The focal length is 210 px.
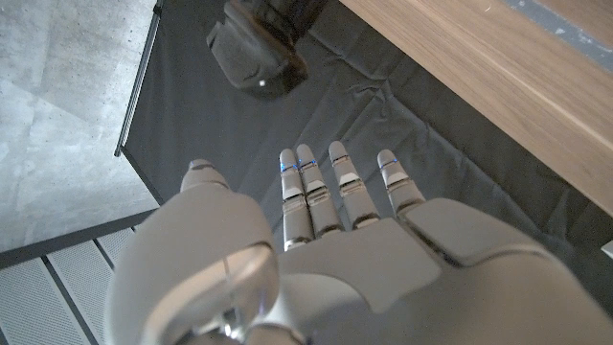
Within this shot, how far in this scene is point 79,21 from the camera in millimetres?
686

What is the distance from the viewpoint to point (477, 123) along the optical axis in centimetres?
41.9

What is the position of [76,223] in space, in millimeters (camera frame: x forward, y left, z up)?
(1197, 1267, -235)

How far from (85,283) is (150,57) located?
3.625ft

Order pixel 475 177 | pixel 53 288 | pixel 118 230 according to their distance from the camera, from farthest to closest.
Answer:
pixel 118 230
pixel 53 288
pixel 475 177

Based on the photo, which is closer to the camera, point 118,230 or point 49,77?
point 49,77

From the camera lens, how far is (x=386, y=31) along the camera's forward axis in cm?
43.2

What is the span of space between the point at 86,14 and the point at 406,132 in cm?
102.5

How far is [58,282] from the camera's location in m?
1.051

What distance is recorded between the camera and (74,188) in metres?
1.050

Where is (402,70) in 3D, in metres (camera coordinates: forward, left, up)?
(0.453, -0.215, 0.211)

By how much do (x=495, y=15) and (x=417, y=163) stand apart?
11.12 inches

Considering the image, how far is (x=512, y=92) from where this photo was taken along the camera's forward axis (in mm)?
292

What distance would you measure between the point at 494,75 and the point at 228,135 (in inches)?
24.63

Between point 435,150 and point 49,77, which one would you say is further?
point 49,77

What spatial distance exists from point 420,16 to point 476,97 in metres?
0.176

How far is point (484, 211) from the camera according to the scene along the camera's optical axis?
432mm

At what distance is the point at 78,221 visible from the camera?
119.7cm

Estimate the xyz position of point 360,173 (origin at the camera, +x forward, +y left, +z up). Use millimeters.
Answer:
(513, -142, 9)

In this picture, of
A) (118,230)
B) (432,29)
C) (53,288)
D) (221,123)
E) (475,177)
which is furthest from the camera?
(118,230)

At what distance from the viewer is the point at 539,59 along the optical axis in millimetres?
217

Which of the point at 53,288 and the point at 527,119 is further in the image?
the point at 53,288

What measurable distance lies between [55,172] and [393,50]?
1.387 metres
